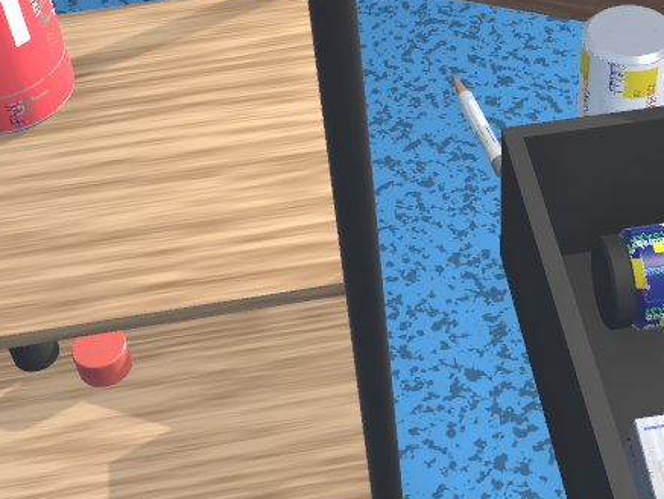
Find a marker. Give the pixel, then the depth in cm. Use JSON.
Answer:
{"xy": [479, 127], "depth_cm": 95.4}

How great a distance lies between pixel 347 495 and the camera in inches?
29.23

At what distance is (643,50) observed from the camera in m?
0.83

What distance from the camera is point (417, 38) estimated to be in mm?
1058

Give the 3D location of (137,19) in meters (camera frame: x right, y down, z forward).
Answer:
(-0.117, -0.138, 0.751)

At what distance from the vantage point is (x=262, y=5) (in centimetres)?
75.0

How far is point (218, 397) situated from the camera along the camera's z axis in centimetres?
80.2

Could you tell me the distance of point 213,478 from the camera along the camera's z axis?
0.76 m

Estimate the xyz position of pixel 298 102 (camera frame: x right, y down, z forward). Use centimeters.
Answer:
(-1.8, -8.1, 68.4)

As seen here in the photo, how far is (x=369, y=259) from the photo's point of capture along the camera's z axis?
0.57 m

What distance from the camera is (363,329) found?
60.3 centimetres
